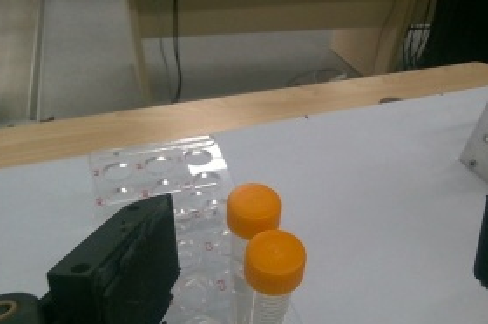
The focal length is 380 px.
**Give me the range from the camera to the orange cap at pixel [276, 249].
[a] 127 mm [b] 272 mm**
a

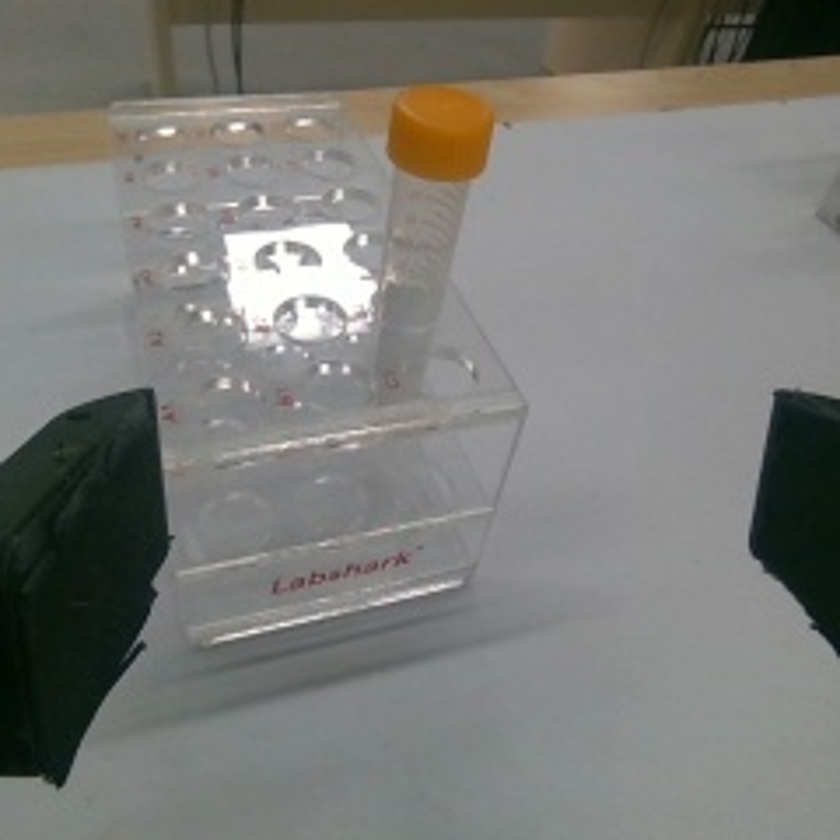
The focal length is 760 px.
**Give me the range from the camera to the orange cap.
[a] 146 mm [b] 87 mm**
a

